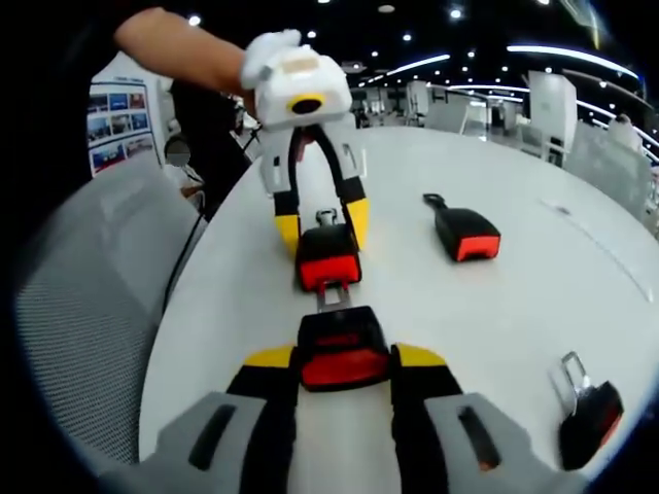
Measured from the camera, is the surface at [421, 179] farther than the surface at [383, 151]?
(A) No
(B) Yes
(A)
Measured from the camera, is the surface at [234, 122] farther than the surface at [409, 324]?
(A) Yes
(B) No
(A)
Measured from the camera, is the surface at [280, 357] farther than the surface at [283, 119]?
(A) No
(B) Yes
(A)
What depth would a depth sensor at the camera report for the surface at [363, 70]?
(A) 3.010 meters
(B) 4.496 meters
(B)
